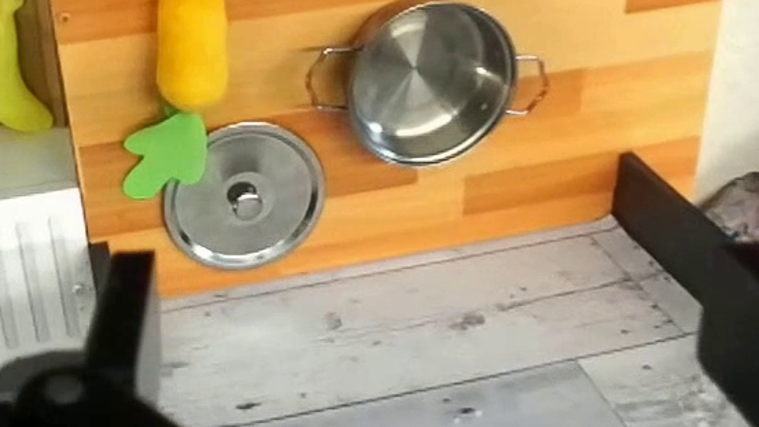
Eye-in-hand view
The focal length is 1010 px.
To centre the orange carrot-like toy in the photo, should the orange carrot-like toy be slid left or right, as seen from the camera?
Right

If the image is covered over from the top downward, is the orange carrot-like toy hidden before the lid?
Yes

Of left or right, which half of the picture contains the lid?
Left

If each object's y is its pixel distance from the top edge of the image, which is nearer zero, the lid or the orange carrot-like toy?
The orange carrot-like toy

